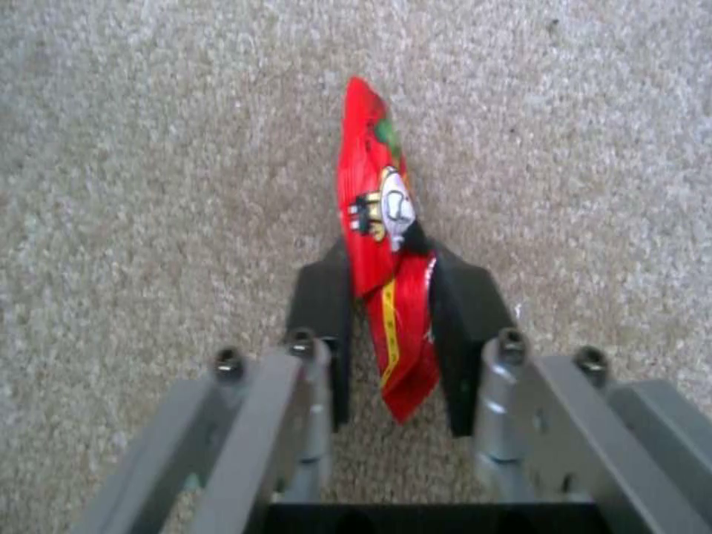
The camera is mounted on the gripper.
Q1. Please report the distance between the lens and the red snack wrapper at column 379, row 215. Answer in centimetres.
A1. Estimated at 10.7 centimetres.

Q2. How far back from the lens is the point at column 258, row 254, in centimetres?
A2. I'd estimate 12.8 centimetres.

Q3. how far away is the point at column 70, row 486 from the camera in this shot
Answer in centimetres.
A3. Estimated at 12.1 centimetres.

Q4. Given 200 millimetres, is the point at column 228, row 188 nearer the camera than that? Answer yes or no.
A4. Yes.

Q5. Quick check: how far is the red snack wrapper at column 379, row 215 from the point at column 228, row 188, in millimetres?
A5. Estimated: 59 millimetres.

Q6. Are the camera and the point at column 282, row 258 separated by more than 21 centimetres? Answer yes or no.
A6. No.

